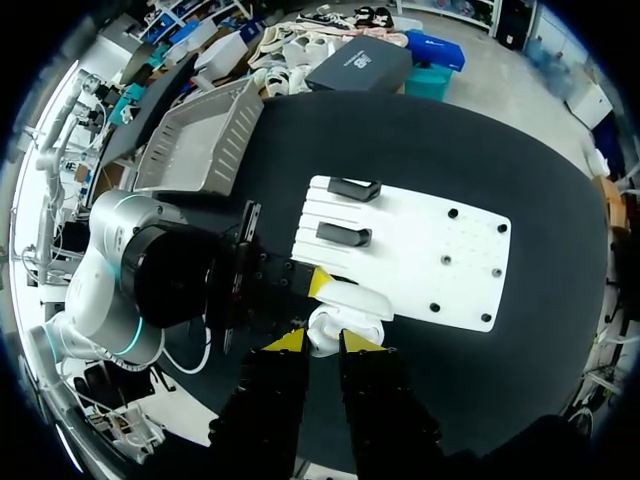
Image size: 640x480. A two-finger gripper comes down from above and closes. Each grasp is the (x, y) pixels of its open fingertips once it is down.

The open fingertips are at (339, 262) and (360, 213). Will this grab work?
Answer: Yes

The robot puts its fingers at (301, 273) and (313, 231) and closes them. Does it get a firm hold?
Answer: No

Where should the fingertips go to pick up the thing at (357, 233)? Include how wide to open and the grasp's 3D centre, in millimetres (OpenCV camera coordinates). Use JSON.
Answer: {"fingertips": [[342, 253], [349, 221]], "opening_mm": 42, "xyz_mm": [27, -17, 263]}

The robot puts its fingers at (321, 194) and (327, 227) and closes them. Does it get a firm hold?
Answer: No

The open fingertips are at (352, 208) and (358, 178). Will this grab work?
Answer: Yes

